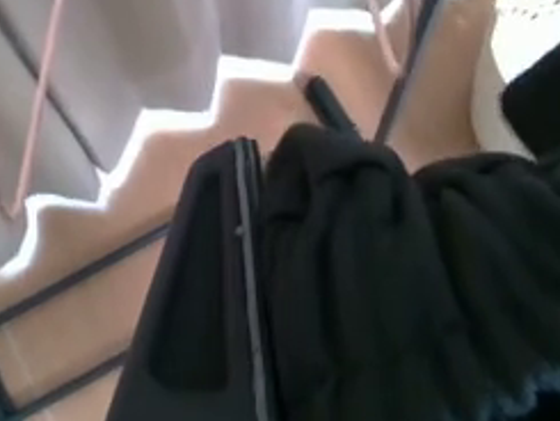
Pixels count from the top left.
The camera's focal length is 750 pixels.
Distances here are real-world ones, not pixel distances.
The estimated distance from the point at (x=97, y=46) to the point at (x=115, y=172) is 0.36 m.
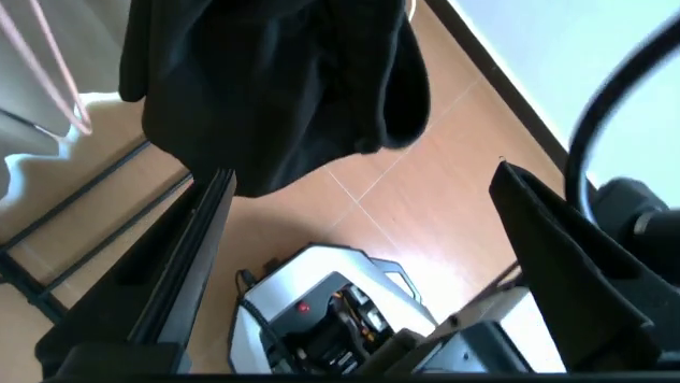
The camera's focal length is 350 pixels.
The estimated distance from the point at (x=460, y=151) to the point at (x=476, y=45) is 0.46 m.
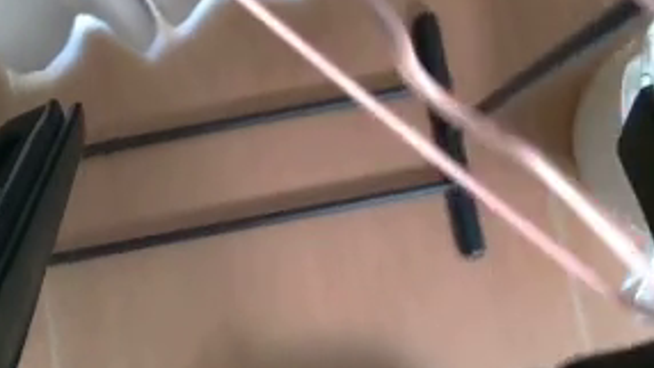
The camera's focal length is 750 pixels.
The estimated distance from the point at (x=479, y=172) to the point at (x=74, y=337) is 0.71 m.
